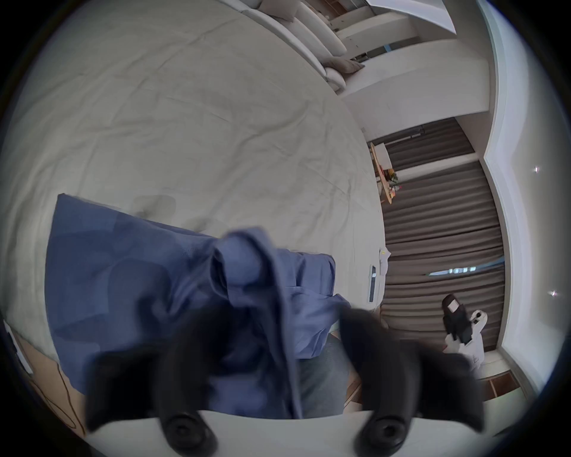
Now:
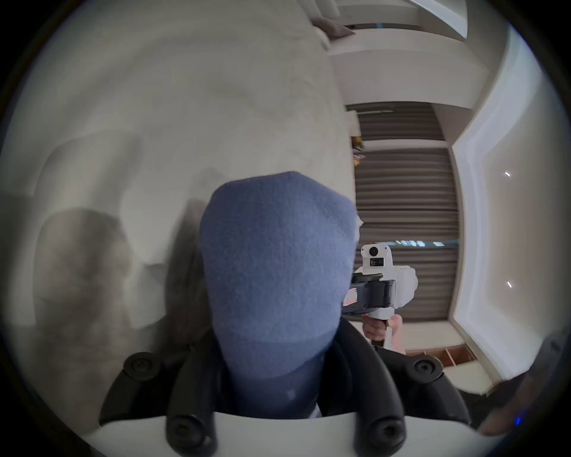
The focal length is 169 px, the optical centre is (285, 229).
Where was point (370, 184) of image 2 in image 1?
[415, 214]
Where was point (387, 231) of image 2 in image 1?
[438, 260]
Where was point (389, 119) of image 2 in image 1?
[420, 144]
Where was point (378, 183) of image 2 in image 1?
[421, 211]
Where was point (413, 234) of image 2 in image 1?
[463, 260]
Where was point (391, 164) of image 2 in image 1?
[430, 189]
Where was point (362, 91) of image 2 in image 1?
[386, 124]
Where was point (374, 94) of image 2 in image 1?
[398, 124]
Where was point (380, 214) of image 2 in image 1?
[427, 244]
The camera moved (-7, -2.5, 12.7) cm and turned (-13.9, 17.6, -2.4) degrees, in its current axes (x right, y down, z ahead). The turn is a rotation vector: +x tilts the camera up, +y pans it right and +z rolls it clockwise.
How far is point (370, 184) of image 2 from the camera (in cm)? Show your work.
In image 1: (415, 214)
Lens distortion: too large to triangulate
Depth ≈ 273.2 cm
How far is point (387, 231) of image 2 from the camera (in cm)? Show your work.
In image 1: (438, 260)
Lens distortion: too large to triangulate
Depth ≈ 255.8 cm
